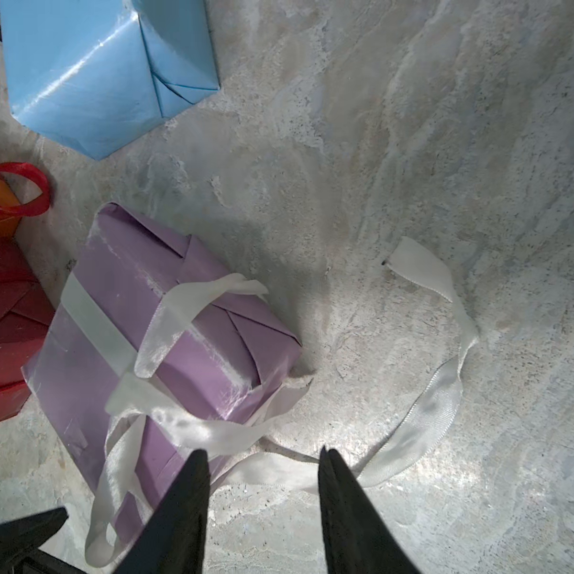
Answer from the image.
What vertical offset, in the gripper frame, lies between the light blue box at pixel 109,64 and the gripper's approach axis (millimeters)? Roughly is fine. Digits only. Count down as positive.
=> -113
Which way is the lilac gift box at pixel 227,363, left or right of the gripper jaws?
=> left
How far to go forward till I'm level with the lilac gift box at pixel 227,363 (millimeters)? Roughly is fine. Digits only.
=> 59
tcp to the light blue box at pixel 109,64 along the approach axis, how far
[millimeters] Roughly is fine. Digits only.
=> 180
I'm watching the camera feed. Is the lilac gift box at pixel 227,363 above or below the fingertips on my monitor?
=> above
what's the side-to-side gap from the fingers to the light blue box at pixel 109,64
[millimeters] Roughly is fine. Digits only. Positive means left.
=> +97
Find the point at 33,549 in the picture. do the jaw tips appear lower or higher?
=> higher
